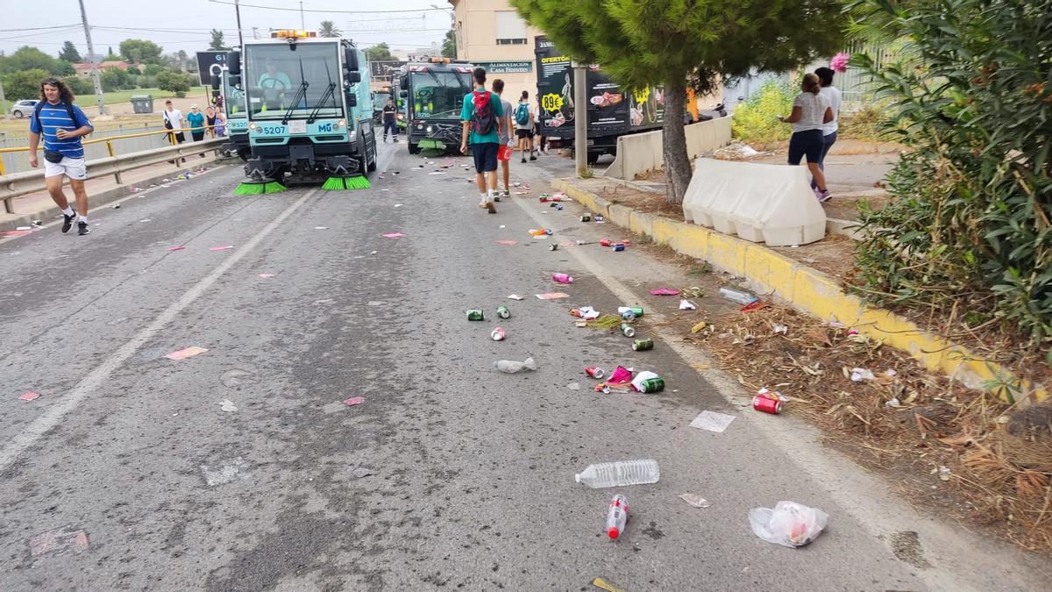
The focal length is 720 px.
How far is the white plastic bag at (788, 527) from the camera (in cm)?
280.3
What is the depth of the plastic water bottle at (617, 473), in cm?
324.0
